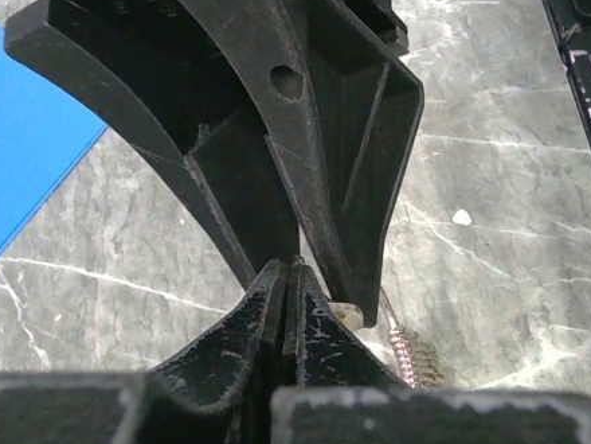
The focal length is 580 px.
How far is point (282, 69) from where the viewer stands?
5.57 inches

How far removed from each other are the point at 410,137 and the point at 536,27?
8.04 inches

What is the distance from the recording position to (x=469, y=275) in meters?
0.30

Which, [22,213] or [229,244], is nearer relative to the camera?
[229,244]

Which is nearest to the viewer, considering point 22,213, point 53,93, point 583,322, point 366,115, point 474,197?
point 366,115

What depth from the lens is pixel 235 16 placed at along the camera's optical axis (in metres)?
0.13

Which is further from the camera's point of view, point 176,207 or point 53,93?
point 53,93

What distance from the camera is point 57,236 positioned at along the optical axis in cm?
42.8

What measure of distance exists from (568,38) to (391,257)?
6.43 inches

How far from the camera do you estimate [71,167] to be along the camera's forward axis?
448mm

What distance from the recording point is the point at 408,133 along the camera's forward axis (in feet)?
0.61

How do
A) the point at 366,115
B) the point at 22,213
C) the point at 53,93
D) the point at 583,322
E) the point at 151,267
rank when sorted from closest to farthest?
1. the point at 366,115
2. the point at 583,322
3. the point at 151,267
4. the point at 22,213
5. the point at 53,93

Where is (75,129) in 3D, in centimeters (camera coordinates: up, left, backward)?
(7.3, 17.3, -46.1)

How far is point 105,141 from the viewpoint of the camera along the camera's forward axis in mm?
447

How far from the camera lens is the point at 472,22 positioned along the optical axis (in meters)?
0.36

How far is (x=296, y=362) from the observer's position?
85 millimetres

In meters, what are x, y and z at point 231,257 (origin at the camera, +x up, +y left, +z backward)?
(-0.011, 0.019, -0.180)

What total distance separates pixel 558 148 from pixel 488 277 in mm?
80

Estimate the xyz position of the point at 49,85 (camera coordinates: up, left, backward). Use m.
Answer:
(0.115, 0.207, -0.490)

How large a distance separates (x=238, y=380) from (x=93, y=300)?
34.2 cm

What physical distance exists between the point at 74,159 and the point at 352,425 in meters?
0.46

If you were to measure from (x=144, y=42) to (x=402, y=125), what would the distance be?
84 millimetres

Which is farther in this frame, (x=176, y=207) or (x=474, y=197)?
(x=176, y=207)
